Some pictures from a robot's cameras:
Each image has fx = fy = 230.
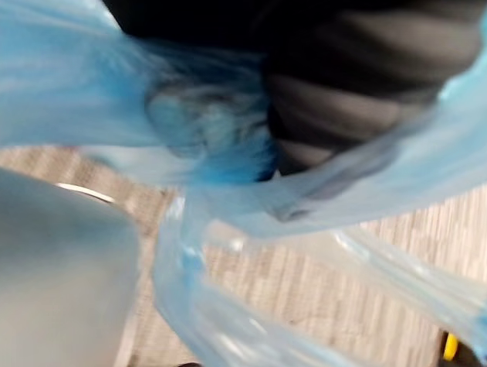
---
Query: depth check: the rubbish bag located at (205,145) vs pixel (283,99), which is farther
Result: The rubbish bag located at (205,145)
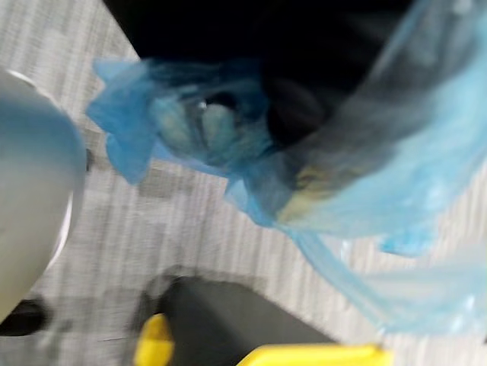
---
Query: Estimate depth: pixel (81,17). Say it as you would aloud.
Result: Fifty centimetres
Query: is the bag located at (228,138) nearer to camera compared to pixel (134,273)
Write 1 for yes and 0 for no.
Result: 1
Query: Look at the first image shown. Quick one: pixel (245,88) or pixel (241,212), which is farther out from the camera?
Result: Pixel (241,212)
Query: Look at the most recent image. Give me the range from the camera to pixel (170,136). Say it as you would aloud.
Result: Ten centimetres
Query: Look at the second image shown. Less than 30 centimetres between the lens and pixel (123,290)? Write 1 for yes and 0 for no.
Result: 0
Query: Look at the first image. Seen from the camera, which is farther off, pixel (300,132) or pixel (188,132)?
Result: Pixel (188,132)
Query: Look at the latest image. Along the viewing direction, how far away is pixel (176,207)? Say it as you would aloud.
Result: Sixty-one centimetres
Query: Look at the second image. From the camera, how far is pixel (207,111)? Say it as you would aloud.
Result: Nine centimetres
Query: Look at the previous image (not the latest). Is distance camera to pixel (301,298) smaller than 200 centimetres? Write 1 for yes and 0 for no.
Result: 1
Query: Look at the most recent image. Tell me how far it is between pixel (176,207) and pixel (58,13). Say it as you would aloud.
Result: Forty-eight centimetres
